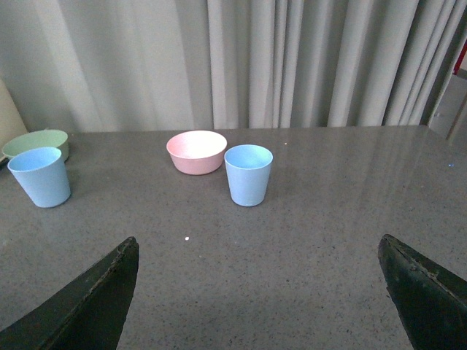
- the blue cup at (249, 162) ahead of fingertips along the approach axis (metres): 0.372
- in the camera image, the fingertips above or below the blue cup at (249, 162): below
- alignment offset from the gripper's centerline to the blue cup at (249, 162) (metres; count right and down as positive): (0.017, 0.157)
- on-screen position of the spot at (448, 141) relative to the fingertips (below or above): above
